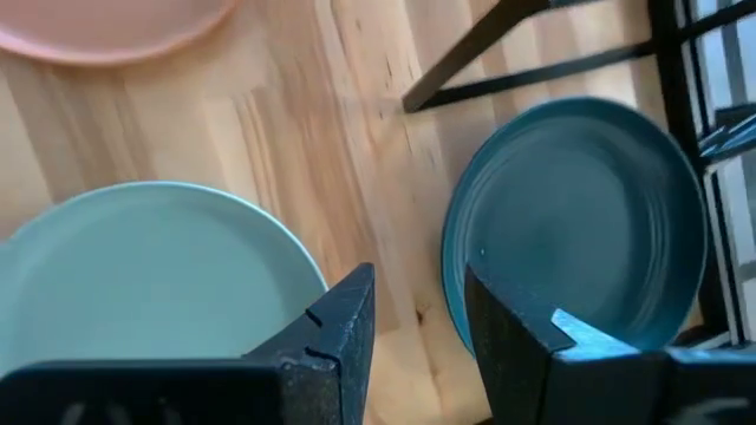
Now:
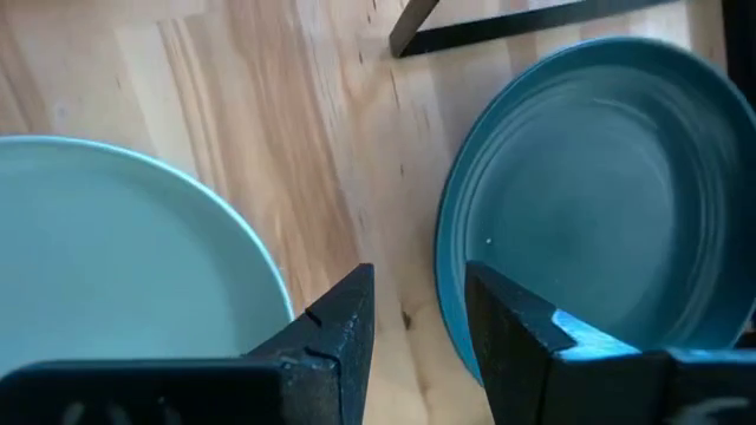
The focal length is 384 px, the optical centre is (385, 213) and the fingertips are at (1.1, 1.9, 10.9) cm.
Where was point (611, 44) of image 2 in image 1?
[569, 101]
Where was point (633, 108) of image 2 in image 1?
[592, 146]
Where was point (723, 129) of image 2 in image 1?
[661, 162]
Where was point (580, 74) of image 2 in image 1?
[549, 122]
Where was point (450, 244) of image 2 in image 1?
[453, 254]
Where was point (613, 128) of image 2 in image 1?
[578, 162]
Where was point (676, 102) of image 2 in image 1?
[624, 142]
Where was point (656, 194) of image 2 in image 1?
[615, 212]
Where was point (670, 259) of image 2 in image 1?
[630, 263]
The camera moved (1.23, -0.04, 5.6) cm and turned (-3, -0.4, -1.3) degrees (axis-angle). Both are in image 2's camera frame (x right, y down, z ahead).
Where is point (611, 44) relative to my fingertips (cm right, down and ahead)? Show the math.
In image 1: (569, 101)
Lens distortion: small
Corrected for the turn = (569, 101) rotated by (3, 0.4, 1.3) degrees = (578, 83)
Shift in y = 83 − 44 = 39 px
Pixels from centre = 83 − 213 = -130 px
Depth = (focal length × move down − pixels from centre × move ahead) / shift = (384 × (-0.04) − (-130) × 5.6) / 39 = (-15.36 − (-728)) / 39 = 712.64 / 39 = 18.3 cm
Right of the camera ≈ 10.9 cm
Down from the camera ≈ -8.2 cm
From the fingertips = (right, down, depth) − fingertips = (10.9, -8.2, 18.3) − (1.1, 1.9, 10.9) = (9.8, -10.1, 7.4) cm
If I closed now, would that point be between the fingertips? no
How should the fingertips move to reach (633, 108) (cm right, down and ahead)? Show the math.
In image 1: (592, 146)
Lens distortion: small
Corrected for the turn = (592, 146) rotated by (3, 0.4, 1.3) degrees = (599, 130)
Shift in x = 599 − 633 = -34 px
Pixels from centre = 599 − 385 = 214 px
Depth = (focal length × move right − pixels from centre × move ahead) / shift = (384 × 1.23 − 214 × 5.6) / (-34) = (472.32 − 1198.4) / (-34) = -726.08 / (-34) = 21.4 cm
Right of the camera ≈ 14.0 cm
Down from the camera ≈ -6.0 cm
From the fingertips = (right, down, depth) − fingertips = (14.0, -6.0, 21.4) − (1.1, 1.9, 10.9) = (12.9, -7.9, 10.5) cm
If I closed now, would that point be between the fingertips? no
